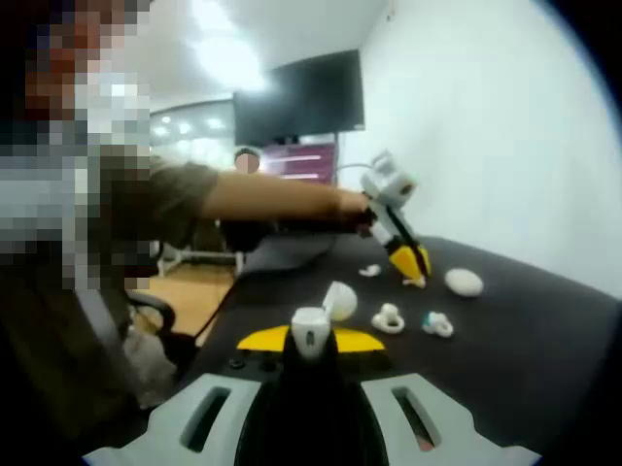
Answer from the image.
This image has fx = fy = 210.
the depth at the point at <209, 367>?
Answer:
Roughly 10.3 cm from the viewpoint.
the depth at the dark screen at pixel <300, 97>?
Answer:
Roughly 68.7 cm from the viewpoint.
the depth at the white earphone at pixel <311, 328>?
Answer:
Roughly 9.8 cm from the viewpoint.
